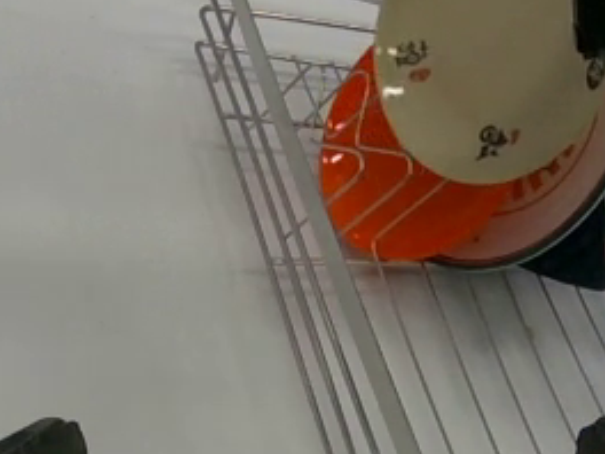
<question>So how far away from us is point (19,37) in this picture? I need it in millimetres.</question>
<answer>Roughly 561 millimetres.</answer>
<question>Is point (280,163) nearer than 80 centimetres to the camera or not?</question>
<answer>Yes.</answer>
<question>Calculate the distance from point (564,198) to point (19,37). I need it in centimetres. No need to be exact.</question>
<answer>Roughly 33 centimetres.</answer>
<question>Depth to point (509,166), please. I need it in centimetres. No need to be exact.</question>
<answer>Roughly 47 centimetres.</answer>
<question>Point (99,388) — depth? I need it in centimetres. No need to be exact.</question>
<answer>Roughly 43 centimetres.</answer>
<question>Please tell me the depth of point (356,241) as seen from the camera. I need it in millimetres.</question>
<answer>Roughly 540 millimetres.</answer>
